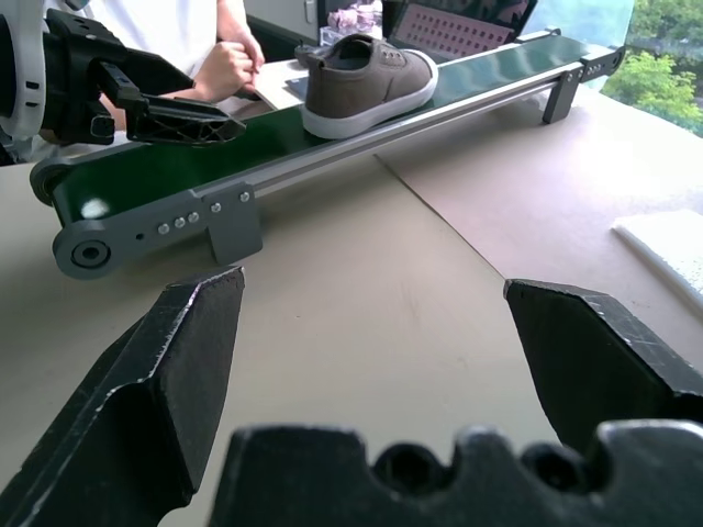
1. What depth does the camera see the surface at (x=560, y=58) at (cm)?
about 47.2 cm
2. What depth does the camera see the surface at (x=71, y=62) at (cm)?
about 23.9 cm
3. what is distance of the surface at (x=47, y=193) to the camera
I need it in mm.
about 279 mm
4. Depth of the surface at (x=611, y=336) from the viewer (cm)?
about 6.8 cm
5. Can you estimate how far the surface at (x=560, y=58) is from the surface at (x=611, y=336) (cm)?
about 50.6 cm
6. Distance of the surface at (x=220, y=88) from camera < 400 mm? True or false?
false
